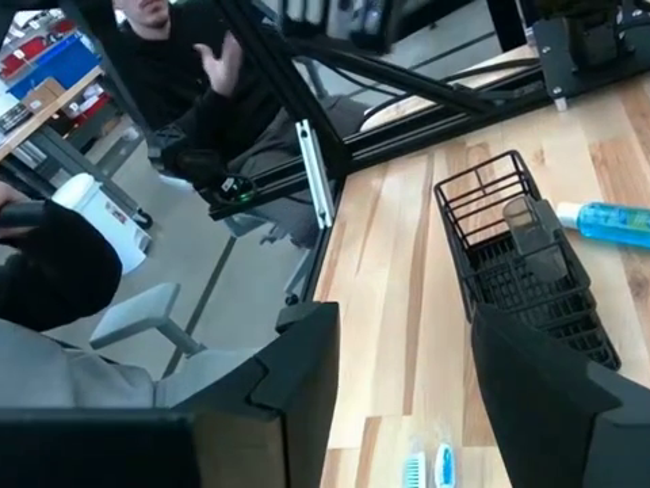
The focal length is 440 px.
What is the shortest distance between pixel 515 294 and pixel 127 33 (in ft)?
2.226

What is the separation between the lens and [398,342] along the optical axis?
0.409 m

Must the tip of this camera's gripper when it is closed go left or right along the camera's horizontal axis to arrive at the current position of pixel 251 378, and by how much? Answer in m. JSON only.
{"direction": "left", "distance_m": 0.032}

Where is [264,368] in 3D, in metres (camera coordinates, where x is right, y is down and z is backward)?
(-0.010, 0.020, -0.072)

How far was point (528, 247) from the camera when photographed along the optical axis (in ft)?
0.934

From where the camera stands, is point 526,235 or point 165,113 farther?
point 165,113

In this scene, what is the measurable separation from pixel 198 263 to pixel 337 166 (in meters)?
2.125

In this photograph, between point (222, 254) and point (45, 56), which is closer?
point (222, 254)

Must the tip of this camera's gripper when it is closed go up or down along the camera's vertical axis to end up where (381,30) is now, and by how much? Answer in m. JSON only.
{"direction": "up", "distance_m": 0.118}

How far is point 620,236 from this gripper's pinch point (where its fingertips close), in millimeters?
319

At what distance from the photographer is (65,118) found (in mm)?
3372

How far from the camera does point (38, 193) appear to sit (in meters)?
3.577

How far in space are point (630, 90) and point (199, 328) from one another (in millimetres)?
2045

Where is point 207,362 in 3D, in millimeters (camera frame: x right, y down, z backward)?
(-231, 237, -896)

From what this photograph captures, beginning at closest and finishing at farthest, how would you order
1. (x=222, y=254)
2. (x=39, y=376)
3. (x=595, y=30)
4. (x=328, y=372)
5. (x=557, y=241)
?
1. (x=328, y=372)
2. (x=557, y=241)
3. (x=595, y=30)
4. (x=39, y=376)
5. (x=222, y=254)

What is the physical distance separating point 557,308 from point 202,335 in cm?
199.3

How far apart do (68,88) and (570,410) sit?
357.4 cm

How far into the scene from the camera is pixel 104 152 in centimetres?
367.6

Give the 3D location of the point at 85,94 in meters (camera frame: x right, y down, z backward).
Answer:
(-1.771, -1.116, -3.429)

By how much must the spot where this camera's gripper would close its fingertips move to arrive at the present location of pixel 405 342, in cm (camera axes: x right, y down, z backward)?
(5.5, 7.3, -29.7)

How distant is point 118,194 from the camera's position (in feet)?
10.571

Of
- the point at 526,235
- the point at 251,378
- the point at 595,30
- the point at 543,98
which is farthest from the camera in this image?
the point at 543,98

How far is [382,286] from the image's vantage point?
1.547 ft

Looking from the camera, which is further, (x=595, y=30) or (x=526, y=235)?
(x=595, y=30)

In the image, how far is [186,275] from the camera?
103.17 inches

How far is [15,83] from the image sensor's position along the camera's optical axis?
292.2 centimetres

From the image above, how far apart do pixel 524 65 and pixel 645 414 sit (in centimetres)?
64.6
